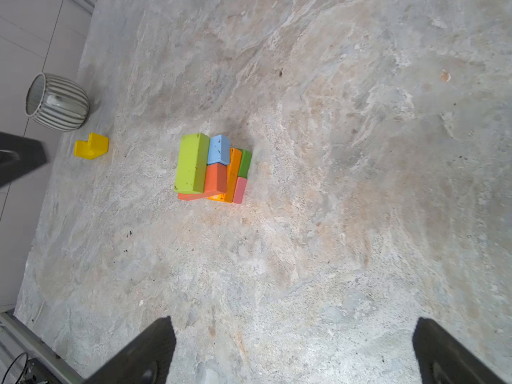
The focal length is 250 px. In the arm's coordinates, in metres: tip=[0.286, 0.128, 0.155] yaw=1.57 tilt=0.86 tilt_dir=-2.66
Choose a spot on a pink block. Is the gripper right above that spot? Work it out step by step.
Pink block: pixel (242, 181)
Spot straight below the gripper: (367, 293)
Offset right in the image ≈ -0.133 m
Offset up in the image ≈ 0.112 m
Image right, in the arm's axes = (cos(yaw), sin(yaw)) = (cos(1.57), sin(1.57)) = (0.001, 1.000)
Image up, in the arm's axes = (-sin(yaw), cos(yaw)) = (-1.000, 0.001)
Move = offset right * image right + offset up * image up = -0.133 * (0.001, 1.000) + 0.112 * (-1.000, 0.001) = (-0.112, -0.133) m
New position = tip + move = (0.286, 0.128) + (-0.112, -0.133) = (0.174, -0.005) m
Length of the move = sqrt((-0.112)^2 + (-0.133)^2) = 0.174 m
Lined up (within 0.02 m)? 0.174 >= 0.02, so no
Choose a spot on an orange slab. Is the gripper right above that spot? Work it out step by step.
Orange slab: pixel (215, 178)
Spot straight below the gripper: (367, 293)
Offset right in the image ≈ -0.139 m
Offset up in the image ≈ 0.106 m
Image right, in the arm's axes = (cos(yaw), sin(yaw)) = (cos(1.57), sin(1.57)) = (0.001, 1.000)
Image up, in the arm's axes = (-sin(yaw), cos(yaw)) = (-1.000, 0.001)
Move = offset right * image right + offset up * image up = -0.139 * (0.001, 1.000) + 0.106 * (-1.000, 0.001) = (-0.106, -0.139) m
New position = tip + move = (0.286, 0.128) + (-0.106, -0.139) = (0.180, -0.011) m
Length of the move = sqrt((-0.106)^2 + (-0.139)^2) = 0.175 m
Lined up (within 0.02 m)? 0.175 >= 0.02, so no
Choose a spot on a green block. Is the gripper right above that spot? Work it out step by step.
Green block: pixel (195, 142)
Spot straight below the gripper: (367, 293)
Offset right in the image ≈ -0.154 m
Offset up in the image ≈ 0.142 m
Image right, in the arm's axes = (cos(yaw), sin(yaw)) = (cos(1.57), sin(1.57)) = (0.001, 1.000)
Image up, in the arm's axes = (-sin(yaw), cos(yaw)) = (-1.000, 0.001)
Move = offset right * image right + offset up * image up = -0.154 * (0.001, 1.000) + 0.142 * (-1.000, 0.001) = (-0.142, -0.154) m
New position = tip + move = (0.286, 0.128) + (-0.142, -0.154) = (0.144, -0.026) m
Length of the move = sqrt((-0.142)^2 + (-0.154)^2) = 0.209 m
Lined up (within 0.02 m)? 0.209 >= 0.02, so no
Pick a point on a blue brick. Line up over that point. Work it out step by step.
Blue brick: pixel (220, 143)
Spot straight below the gripper: (367, 293)
Offset right in the image ≈ -0.134 m
Offset up in the image ≈ 0.143 m
Image right, in the arm's axes = (cos(yaw), sin(yaw)) = (cos(1.57), sin(1.57)) = (0.001, 1.000)
Image up, in the arm's axes = (-sin(yaw), cos(yaw)) = (-1.000, 0.001)
Move = offset right * image right + offset up * image up = -0.134 * (0.001, 1.000) + 0.143 * (-1.000, 0.001) = (-0.143, -0.134) m
New position = tip + move = (0.286, 0.128) + (-0.143, -0.134) = (0.143, -0.006) m
Length of the move = sqrt((-0.143)^2 + (-0.134)^2) = 0.196 m
Already lined up (within 0.02 m)? 0.196 >= 0.02, so no
